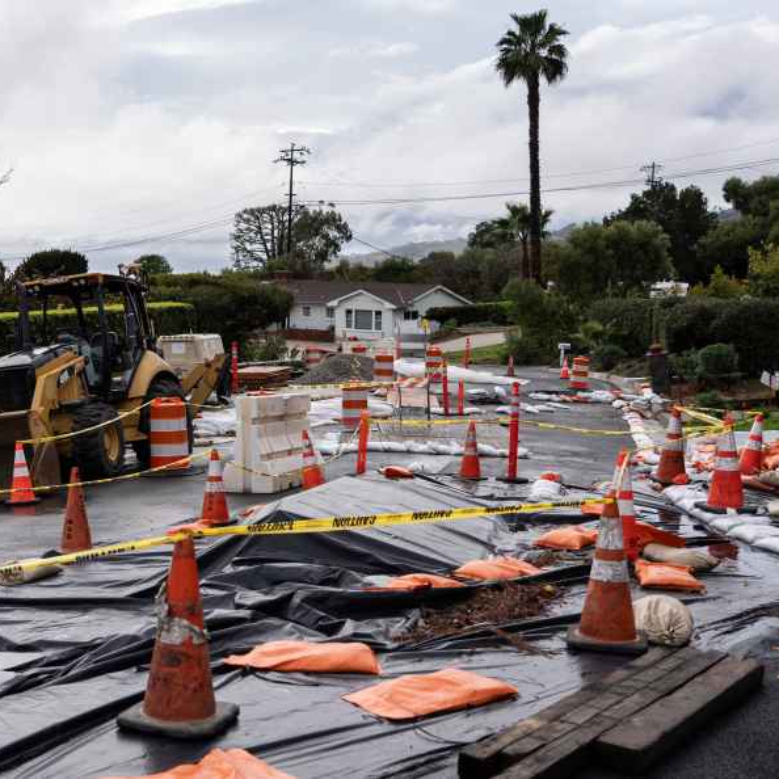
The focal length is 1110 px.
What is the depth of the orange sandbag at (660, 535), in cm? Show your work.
Edges: (632, 527), (685, 545)
Physical span ≈ 41.6 cm
Span in the image = √((685 - 632)² + (545 - 527)²) = 56 px
Depth = focal length × physical span / span in the image = 1110 × 41.6 / 56 = 824.6 cm
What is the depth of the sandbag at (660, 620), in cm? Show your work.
Edges: (634, 620), (693, 620)
Physical span ≈ 33.5 cm
Span in the image = 693 - 634 = 59 px
Depth = focal length × physical span / span in the image = 1110 × 33.5 / 59 = 630.3 cm
